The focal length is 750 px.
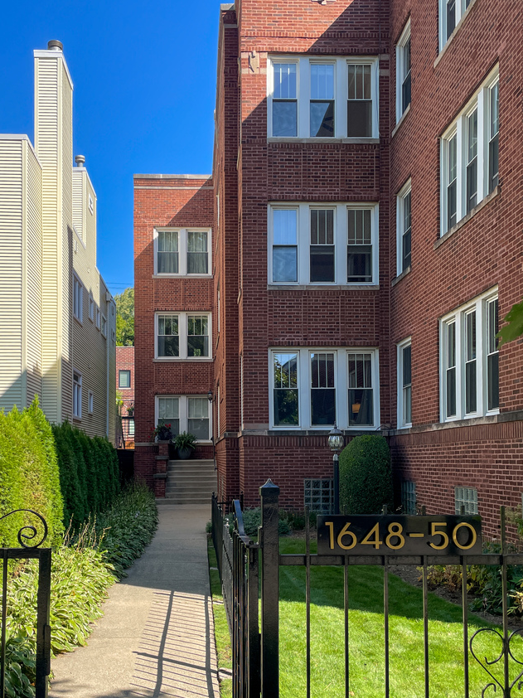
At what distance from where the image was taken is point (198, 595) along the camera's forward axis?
30.7ft

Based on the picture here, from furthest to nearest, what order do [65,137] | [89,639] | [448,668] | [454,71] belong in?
[65,137], [454,71], [89,639], [448,668]

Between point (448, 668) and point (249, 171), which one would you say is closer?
point (448, 668)

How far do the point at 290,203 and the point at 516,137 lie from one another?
8.06m

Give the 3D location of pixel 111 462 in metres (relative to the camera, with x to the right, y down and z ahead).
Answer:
(-4.28, 3.25, 21.33)

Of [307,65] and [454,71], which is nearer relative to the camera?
[454,71]

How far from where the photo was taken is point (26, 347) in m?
18.1

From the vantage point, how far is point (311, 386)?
17.4 meters

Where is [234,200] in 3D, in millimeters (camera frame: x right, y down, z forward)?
(-720, -3920, 19854)

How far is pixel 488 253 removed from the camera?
11001mm

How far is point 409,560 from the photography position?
138 inches

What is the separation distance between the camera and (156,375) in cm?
2966

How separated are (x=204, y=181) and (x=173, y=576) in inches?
869

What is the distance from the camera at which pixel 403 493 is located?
15364mm

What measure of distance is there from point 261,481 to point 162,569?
5661mm

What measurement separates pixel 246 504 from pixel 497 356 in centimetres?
826

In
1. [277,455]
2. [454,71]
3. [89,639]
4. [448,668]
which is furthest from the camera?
[277,455]

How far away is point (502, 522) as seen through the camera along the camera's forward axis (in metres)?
3.61

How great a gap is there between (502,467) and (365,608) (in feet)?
10.2

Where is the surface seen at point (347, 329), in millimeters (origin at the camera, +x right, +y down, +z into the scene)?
(1995, -449, 17327)

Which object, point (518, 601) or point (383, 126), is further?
point (383, 126)

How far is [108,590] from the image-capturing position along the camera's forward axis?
9548 millimetres

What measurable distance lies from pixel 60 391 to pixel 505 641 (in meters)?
18.3
